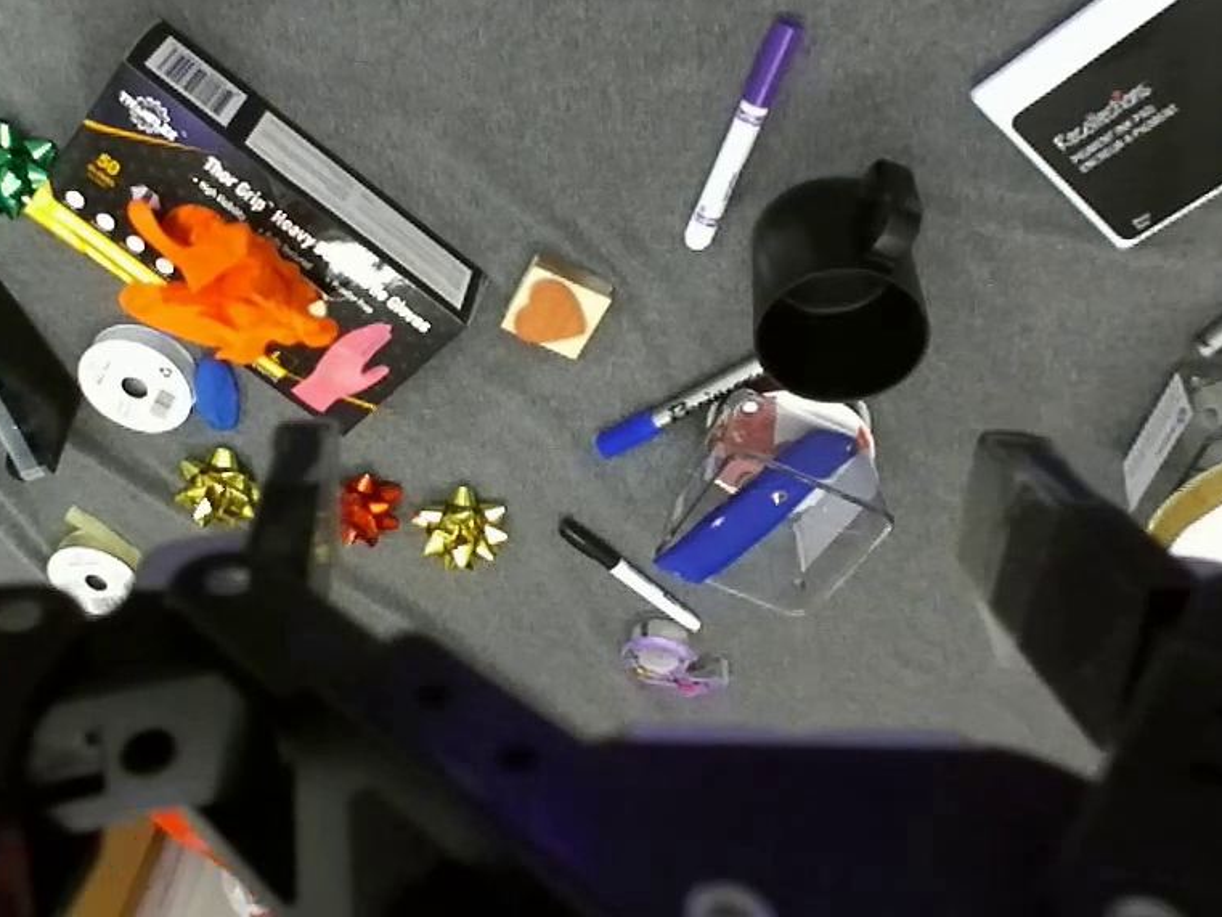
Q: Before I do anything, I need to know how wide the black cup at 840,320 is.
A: 7.9 centimetres or so.
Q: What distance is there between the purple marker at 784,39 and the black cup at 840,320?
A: roughly 15.8 centimetres
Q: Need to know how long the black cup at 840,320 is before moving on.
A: Maybe 12.0 centimetres.
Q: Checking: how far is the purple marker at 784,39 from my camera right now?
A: Its depth is about 60.2 centimetres.
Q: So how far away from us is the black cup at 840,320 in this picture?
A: The camera is 65.1 centimetres from the black cup at 840,320.
